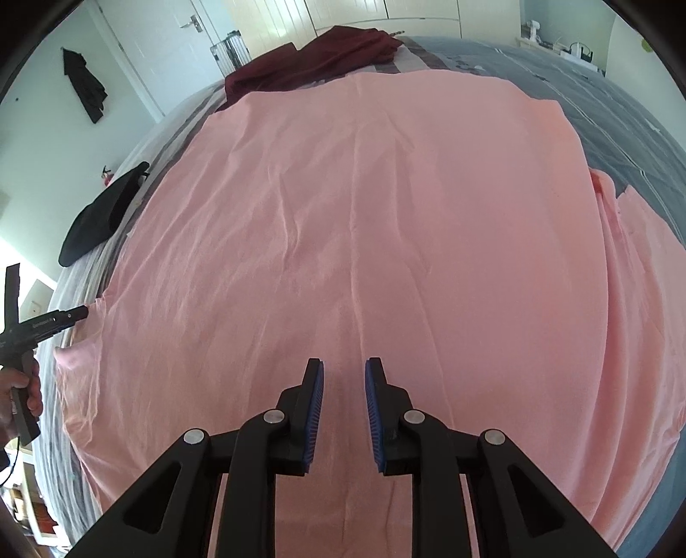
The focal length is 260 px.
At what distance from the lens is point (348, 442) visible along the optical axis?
0.126 m

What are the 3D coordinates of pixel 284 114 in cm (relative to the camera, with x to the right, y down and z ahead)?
(-8.4, -26.0, 30.3)

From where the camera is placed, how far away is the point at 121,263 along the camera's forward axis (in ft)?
0.801

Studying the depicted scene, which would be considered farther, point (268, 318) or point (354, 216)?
point (354, 216)

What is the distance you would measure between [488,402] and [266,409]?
0.400ft

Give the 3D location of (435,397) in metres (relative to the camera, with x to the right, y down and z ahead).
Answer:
(0.048, 0.051, 0.125)

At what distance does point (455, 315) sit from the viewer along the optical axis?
14.1 centimetres

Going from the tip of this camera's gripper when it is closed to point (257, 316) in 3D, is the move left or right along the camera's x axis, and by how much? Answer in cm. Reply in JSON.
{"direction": "left", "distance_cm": 5.7}

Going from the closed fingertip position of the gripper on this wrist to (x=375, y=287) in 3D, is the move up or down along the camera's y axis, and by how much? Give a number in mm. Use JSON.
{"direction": "up", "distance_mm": 43}

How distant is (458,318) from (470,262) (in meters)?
0.039

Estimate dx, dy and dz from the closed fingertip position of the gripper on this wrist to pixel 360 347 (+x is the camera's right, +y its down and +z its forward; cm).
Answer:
(0.9, -0.9, 1.8)

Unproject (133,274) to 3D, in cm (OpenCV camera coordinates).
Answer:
(-22.7, -2.6, 22.0)

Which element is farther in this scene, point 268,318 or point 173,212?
point 173,212

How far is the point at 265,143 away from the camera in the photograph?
272mm

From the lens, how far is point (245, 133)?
301 mm

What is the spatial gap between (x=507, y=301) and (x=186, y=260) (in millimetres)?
252

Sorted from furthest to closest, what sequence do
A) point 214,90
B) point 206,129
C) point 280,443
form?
point 214,90 > point 206,129 > point 280,443

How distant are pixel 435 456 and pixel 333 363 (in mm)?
92

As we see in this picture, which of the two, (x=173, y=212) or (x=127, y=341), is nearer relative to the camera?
(x=127, y=341)

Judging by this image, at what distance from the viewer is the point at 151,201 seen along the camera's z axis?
0.290m

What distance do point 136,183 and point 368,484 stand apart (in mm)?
557

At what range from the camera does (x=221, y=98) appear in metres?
0.488

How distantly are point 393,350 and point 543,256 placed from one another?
0.397 feet

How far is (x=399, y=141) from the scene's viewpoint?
224 mm

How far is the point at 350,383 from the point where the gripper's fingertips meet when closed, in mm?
15

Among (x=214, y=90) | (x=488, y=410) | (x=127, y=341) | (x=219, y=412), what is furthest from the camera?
(x=214, y=90)

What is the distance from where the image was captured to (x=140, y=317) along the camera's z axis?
0.638ft
